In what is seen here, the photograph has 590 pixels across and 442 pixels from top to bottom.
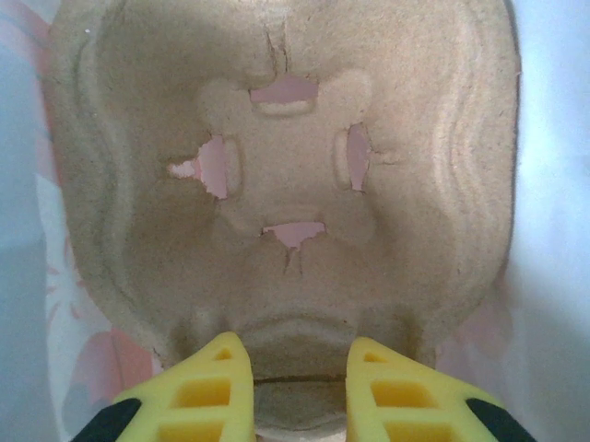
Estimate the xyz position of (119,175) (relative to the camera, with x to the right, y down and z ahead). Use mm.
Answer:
(-41, -11, 83)

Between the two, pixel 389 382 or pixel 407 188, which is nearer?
pixel 389 382

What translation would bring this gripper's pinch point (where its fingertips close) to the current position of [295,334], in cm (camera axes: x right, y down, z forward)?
(-0.2, -0.7, -0.3)

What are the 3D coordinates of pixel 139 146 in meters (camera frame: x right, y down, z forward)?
(-0.039, -0.019, 0.088)

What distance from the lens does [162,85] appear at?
0.293 feet

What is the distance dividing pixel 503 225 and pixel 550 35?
39 millimetres

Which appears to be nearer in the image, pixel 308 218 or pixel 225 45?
pixel 225 45

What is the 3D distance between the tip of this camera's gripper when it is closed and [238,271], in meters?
0.029

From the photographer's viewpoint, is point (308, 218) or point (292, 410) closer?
point (292, 410)

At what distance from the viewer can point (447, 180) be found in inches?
3.26

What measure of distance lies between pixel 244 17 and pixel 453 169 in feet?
0.196

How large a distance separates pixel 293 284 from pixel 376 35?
0.065 m

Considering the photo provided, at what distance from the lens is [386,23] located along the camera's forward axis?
82mm

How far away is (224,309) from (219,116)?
5.3cm

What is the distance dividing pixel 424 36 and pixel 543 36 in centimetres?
2.3

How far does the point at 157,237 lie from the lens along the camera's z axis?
9.5 centimetres

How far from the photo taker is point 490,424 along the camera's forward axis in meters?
0.055

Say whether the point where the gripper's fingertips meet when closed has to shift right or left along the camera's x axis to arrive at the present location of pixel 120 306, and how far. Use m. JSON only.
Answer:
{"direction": "left", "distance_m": 0.045}

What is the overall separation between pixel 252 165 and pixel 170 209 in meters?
0.026

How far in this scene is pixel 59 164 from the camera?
0.264 ft

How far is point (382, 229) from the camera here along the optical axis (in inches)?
4.09

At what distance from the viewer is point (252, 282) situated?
0.099 m

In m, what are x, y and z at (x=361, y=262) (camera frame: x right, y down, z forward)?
(0.019, 0.011, 0.104)

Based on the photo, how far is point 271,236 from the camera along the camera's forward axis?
11.1 cm
